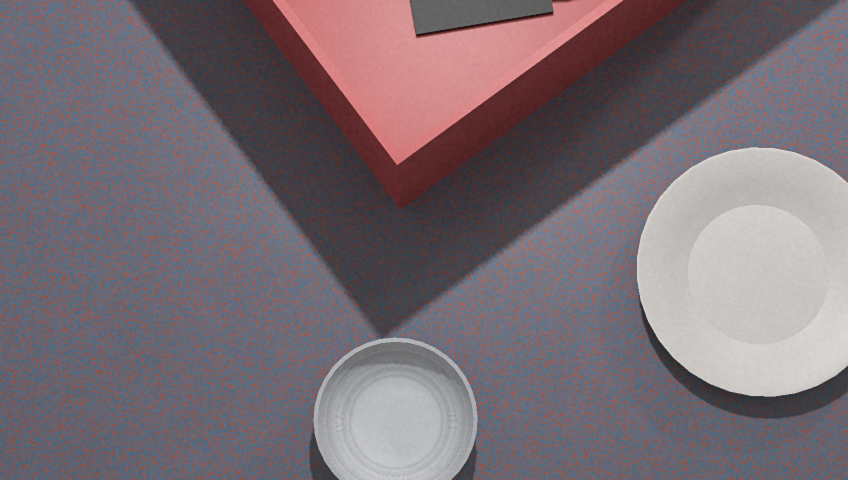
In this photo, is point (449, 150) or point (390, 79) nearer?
point (449, 150)

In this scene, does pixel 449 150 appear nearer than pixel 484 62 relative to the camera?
Yes

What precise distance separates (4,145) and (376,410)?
341 mm

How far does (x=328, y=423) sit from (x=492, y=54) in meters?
0.30

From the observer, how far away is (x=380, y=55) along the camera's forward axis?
1.46 m

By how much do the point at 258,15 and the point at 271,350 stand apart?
0.25 metres

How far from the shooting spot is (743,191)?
56.43 inches

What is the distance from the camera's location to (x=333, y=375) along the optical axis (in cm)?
139.0

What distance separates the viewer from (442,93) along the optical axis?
1.45 metres

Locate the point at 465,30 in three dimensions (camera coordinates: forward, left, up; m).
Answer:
(1.459, -0.031, 0.157)

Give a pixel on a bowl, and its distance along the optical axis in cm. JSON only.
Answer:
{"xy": [395, 413], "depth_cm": 141.3}

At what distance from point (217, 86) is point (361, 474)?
309mm

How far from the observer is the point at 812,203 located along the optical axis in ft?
4.69

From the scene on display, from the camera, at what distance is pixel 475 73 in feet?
4.77

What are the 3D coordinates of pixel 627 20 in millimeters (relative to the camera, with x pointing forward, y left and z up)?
(1370, -143, 155)

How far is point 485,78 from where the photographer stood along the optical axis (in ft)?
4.77

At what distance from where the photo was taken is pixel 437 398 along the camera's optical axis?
4.634 feet
